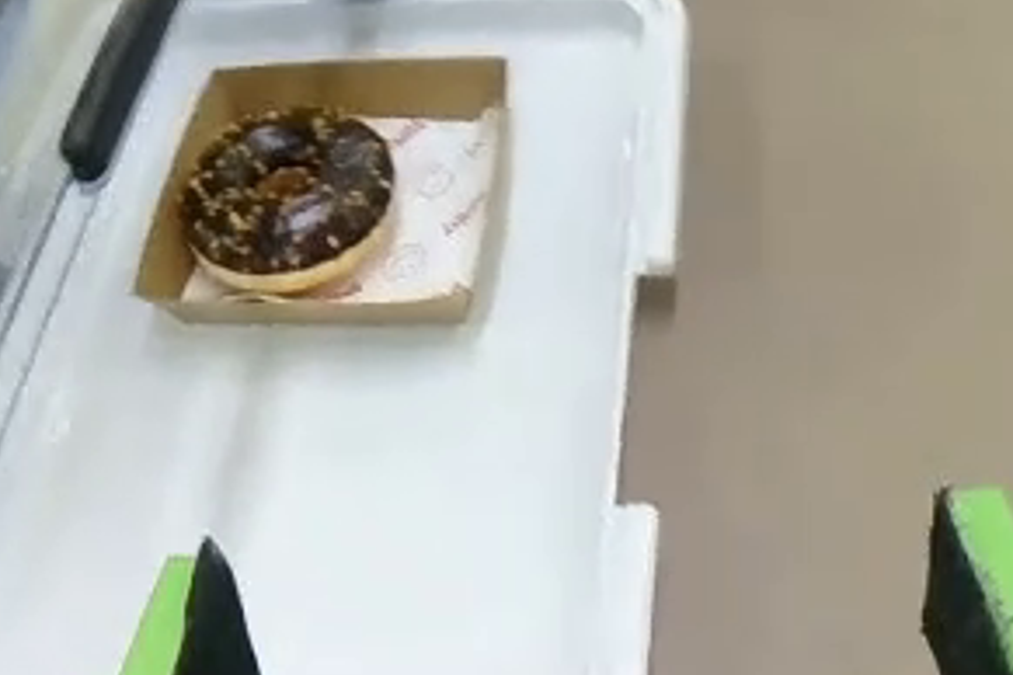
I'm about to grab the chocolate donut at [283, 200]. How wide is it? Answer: approx. 0.091 m
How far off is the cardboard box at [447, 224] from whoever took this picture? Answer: approx. 0.527 m
